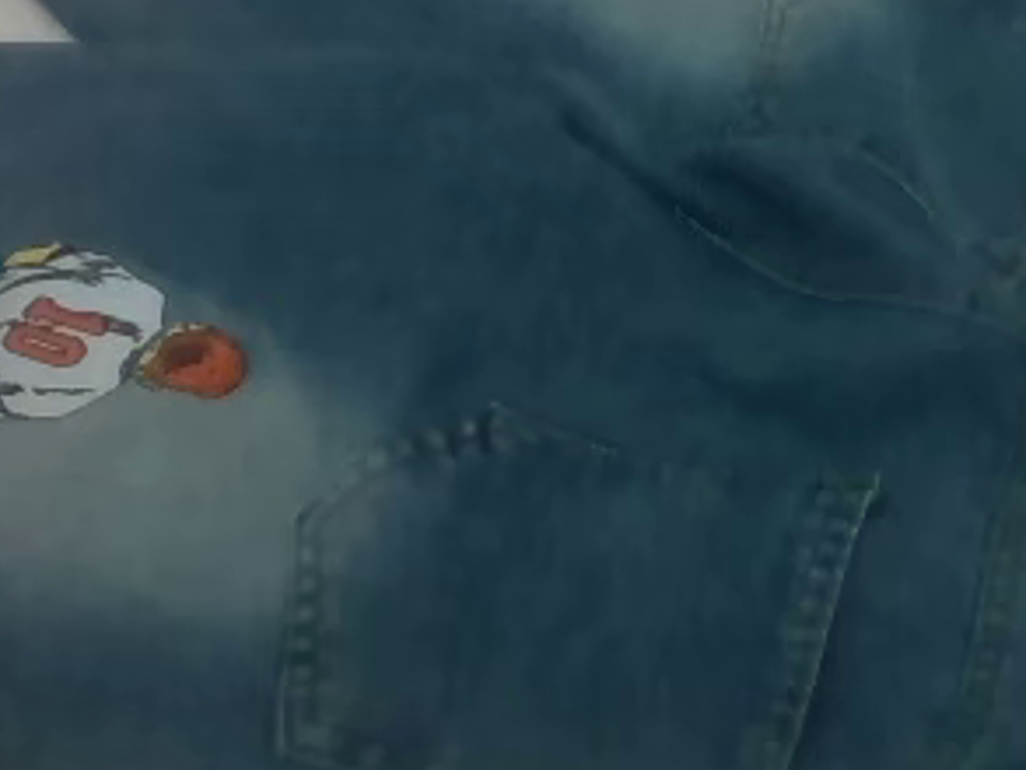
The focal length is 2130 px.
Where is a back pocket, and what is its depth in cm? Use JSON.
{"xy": [558, 631], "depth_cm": 49.4}
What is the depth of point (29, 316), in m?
0.554
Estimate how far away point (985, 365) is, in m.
0.523
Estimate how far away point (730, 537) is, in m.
0.511
